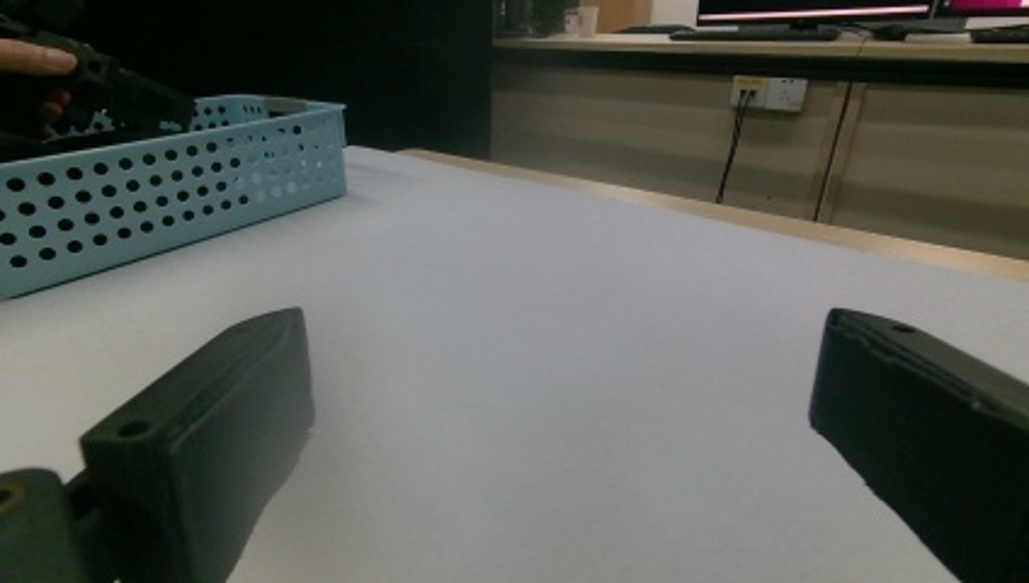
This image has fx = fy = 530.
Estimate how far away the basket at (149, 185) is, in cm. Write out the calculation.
True size ≈ 8.0 cm
Edges: (153, 140), (185, 245)
Apparent size = √((185 - 153)² + (245 - 140)²) = 110 px
Distance from the camera = focal length · true size / apparent size = 530 · 8.0 / 110 = 38.5 cm
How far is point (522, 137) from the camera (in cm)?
176.7
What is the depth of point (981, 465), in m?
0.062
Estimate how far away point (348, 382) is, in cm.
25.9
